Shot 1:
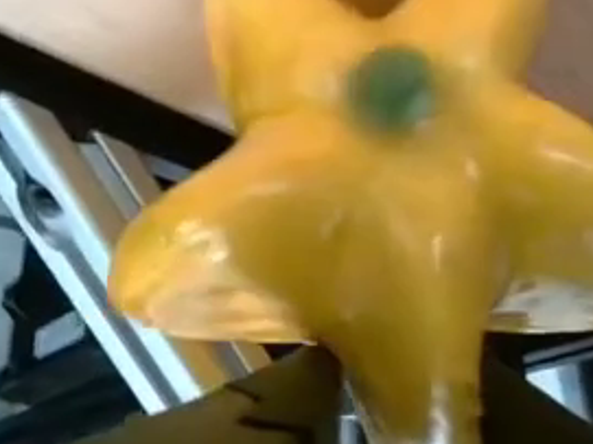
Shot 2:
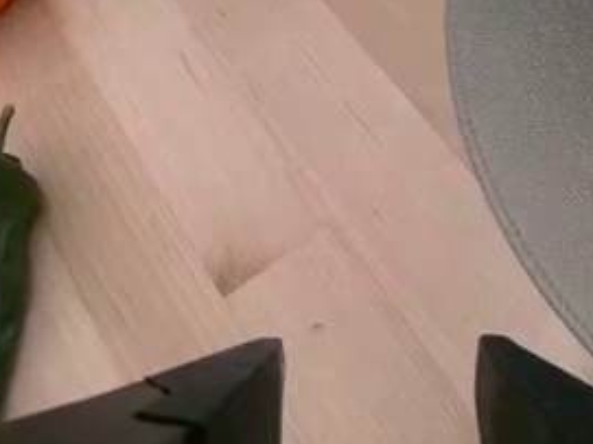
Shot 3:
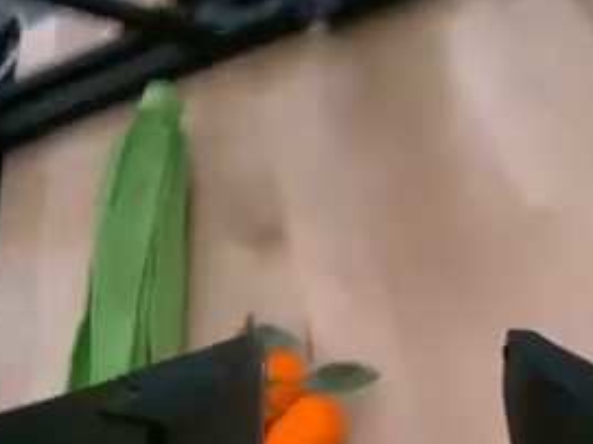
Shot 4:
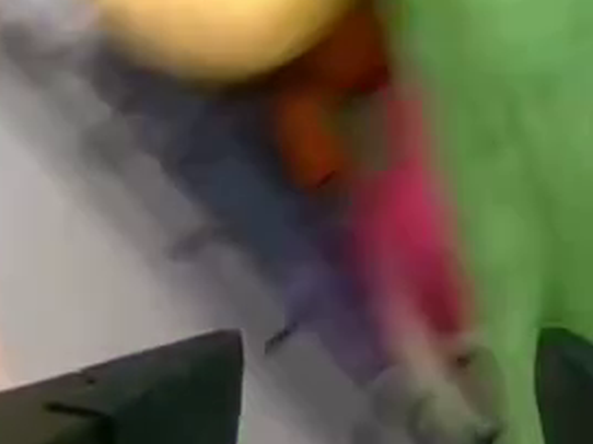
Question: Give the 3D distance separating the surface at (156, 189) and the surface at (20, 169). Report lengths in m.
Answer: ~0.05 metres

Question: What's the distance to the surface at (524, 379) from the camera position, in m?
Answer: ~0.14 metres

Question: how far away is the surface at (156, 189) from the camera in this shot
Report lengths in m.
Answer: ~0.26 metres

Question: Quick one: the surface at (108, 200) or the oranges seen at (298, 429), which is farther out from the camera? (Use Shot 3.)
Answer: The surface at (108, 200)

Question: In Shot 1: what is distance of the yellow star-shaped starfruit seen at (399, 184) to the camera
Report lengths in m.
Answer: ~0.08 metres

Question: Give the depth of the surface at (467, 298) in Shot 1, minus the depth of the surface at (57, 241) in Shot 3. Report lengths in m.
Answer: -0.46 metres

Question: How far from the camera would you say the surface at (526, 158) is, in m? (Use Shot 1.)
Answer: ~0.08 metres

